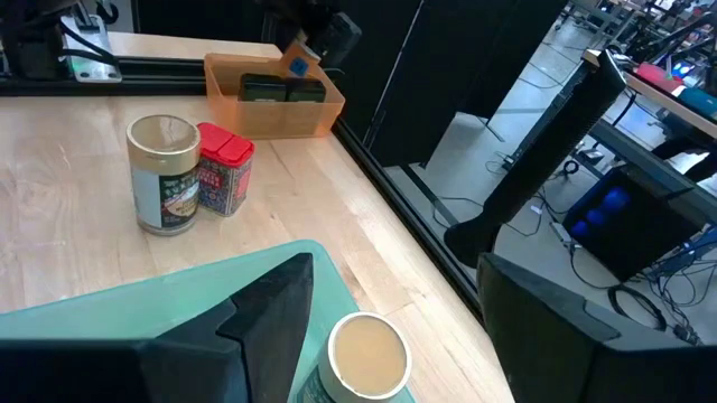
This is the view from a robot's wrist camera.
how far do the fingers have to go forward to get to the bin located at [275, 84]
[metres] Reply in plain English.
In the pointing direction, the distance still to close between the jaws and the bin located at [275, 84] is 0.415 metres.
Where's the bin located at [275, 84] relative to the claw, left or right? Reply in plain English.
To bring the tool in line with the bin located at [275, 84], nudge it left.
